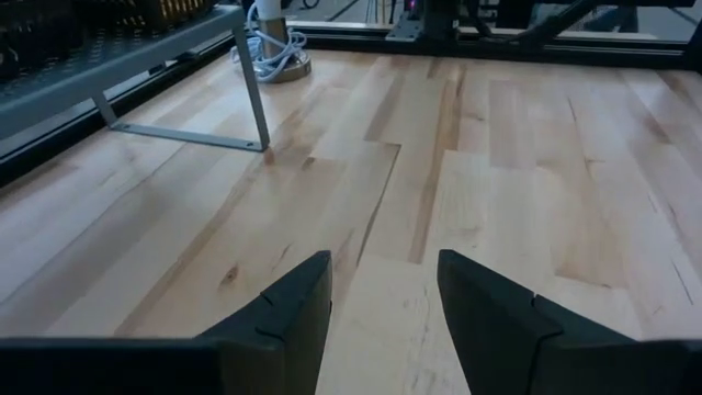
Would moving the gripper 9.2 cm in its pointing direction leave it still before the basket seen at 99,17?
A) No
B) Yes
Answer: B
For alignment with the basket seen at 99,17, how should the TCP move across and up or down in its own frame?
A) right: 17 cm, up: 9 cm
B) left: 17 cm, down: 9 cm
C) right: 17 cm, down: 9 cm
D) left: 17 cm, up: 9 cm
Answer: D
